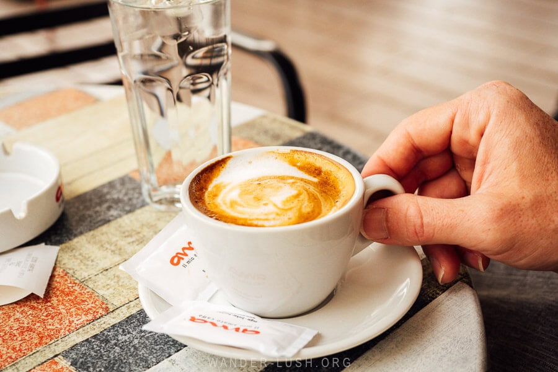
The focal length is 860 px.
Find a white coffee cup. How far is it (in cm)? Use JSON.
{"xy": [283, 248], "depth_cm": 41.2}
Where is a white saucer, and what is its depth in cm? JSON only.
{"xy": [344, 312], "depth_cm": 44.0}
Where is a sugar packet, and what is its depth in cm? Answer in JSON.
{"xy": [232, 328], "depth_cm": 41.7}
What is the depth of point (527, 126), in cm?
47.6
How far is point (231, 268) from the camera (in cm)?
42.6
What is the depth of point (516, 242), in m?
0.454
